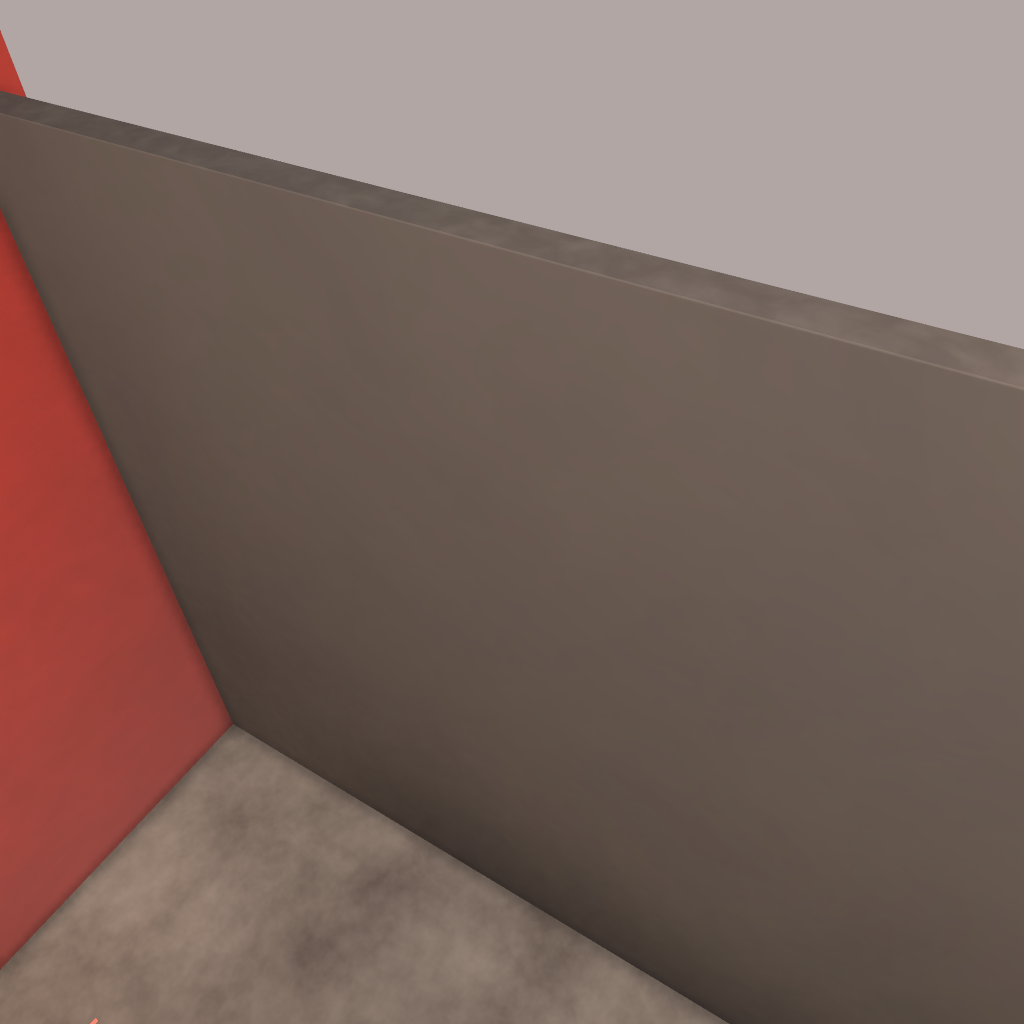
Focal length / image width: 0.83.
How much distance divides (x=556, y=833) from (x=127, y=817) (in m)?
1.105

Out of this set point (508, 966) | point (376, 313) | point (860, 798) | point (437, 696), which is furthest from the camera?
point (508, 966)

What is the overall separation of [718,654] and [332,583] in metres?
0.715

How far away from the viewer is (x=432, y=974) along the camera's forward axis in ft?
6.068

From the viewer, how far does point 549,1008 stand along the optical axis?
1798 mm

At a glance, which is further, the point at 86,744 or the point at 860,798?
the point at 86,744

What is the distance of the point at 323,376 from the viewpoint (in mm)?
1134

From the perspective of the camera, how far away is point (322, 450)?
4.087ft

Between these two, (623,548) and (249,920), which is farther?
(249,920)

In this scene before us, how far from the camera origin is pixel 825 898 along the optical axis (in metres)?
1.276

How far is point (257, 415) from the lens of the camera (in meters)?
1.281

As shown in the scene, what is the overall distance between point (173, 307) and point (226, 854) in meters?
1.403

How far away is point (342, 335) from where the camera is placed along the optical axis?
3.483 ft

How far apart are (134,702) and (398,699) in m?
0.711

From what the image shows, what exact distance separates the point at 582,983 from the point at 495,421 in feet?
4.582

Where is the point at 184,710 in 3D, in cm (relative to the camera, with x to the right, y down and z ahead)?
(-80.8, 49.0, 210.8)

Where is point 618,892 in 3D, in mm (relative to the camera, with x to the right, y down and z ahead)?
(206, 738, 1657)

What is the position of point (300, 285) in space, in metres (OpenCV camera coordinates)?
(-0.259, -0.277, 1.045)

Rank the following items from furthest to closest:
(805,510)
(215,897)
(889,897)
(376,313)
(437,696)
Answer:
(215,897)
(437,696)
(889,897)
(376,313)
(805,510)

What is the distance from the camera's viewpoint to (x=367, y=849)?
2052mm

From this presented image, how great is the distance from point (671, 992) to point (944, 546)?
1.424 metres

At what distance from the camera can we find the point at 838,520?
2.747 ft

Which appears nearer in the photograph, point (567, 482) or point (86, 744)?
point (567, 482)
